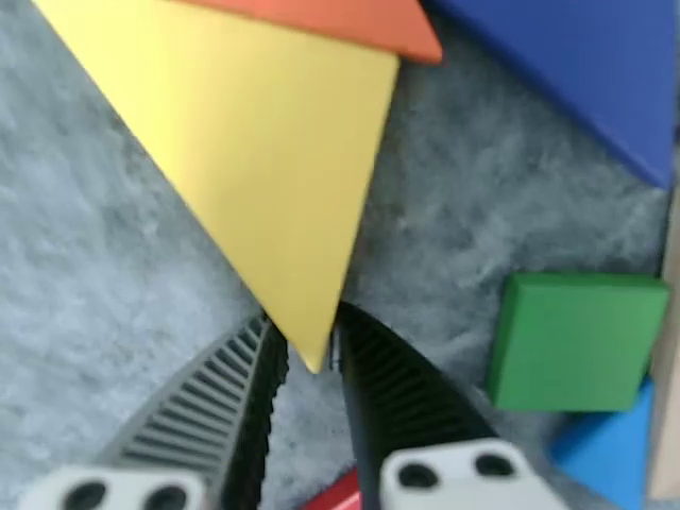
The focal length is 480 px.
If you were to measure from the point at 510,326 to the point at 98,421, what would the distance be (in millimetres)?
108

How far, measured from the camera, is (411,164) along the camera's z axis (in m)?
0.102

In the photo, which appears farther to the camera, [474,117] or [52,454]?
[52,454]

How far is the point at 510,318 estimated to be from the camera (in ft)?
0.363

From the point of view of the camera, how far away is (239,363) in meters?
0.097

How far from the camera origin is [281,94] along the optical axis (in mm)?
91

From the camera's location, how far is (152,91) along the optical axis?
0.292 ft

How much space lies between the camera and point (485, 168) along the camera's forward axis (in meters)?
0.103

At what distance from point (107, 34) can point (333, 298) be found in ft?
0.216

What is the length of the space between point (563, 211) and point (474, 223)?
2.0 centimetres

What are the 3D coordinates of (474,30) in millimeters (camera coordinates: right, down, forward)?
(26, -40, 88)

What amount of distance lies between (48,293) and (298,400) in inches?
2.58

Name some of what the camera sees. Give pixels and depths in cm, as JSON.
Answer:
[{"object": "yellow triangle", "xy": [266, 159], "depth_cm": 9.5}]

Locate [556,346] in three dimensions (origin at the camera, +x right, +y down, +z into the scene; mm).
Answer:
(52, 22, 111)

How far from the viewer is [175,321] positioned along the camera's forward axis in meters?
0.115

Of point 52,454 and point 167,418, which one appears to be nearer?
point 167,418

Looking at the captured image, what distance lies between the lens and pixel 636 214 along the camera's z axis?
109mm

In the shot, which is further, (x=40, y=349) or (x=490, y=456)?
(x=40, y=349)
